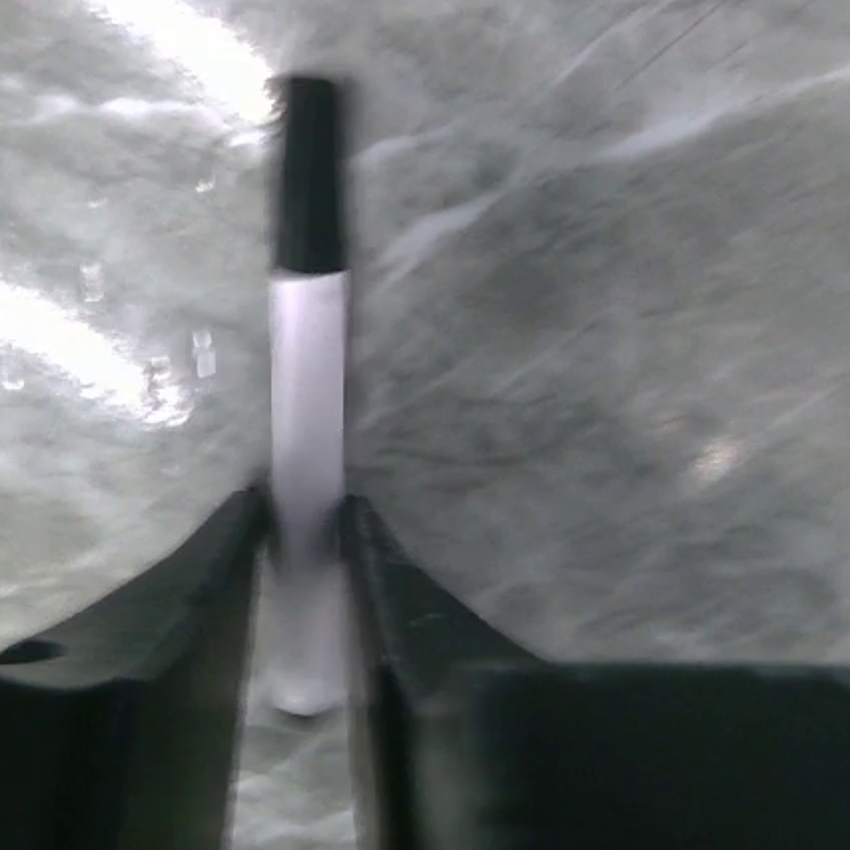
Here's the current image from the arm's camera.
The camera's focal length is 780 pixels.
required jaw opening for the white marker located at [310, 264]: 13 mm
length of the black cap located at [310, 182]: 31 mm
the black cap located at [310, 182] width, estimated: 10 mm
